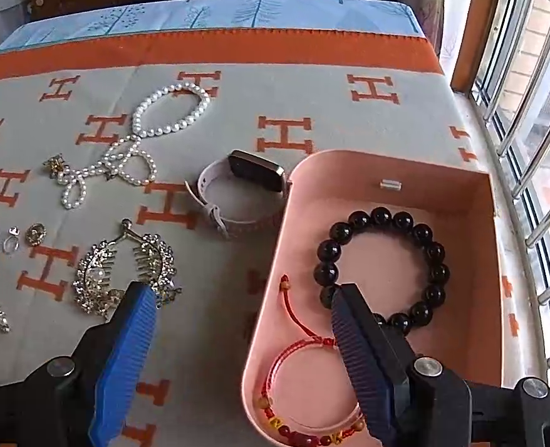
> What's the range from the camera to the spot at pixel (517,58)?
705mm.
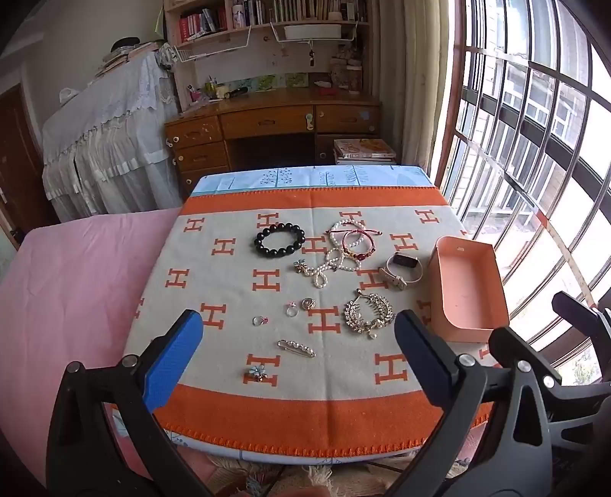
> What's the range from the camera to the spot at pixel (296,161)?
1335mm.
